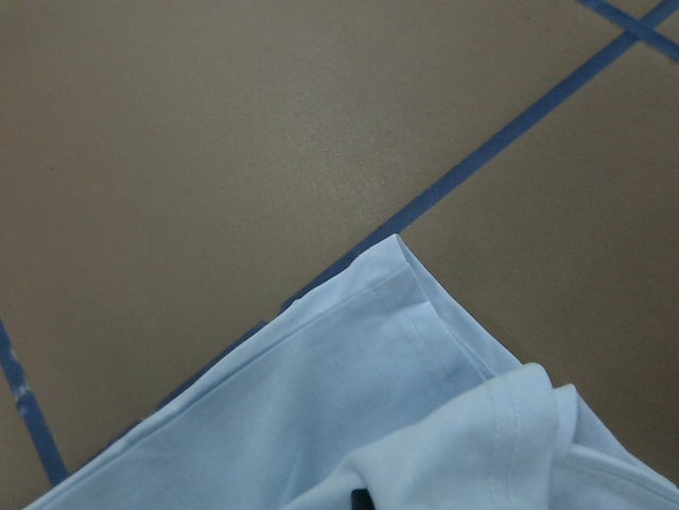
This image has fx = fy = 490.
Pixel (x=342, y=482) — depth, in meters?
The depth is 0.174 meters.

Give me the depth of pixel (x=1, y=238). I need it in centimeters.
About 30.8 centimeters from the camera.

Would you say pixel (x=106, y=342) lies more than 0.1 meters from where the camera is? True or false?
True

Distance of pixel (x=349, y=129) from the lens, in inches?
The camera is 11.4 inches from pixel (x=349, y=129).

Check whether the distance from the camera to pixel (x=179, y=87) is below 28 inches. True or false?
True

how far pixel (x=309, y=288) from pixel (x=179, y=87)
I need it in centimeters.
Somewhere around 17.6 centimeters.

